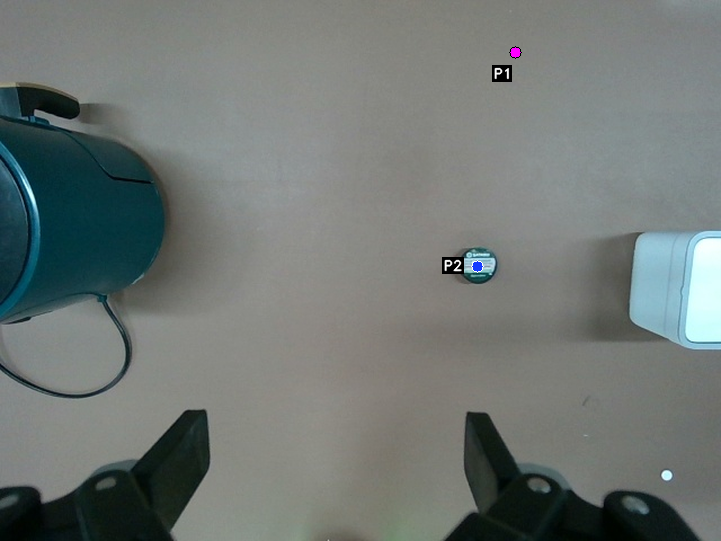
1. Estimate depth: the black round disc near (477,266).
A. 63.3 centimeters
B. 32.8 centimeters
A
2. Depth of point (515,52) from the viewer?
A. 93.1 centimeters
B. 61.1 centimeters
B
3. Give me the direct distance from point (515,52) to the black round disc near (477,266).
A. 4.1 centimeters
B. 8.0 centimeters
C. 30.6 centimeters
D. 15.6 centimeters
C
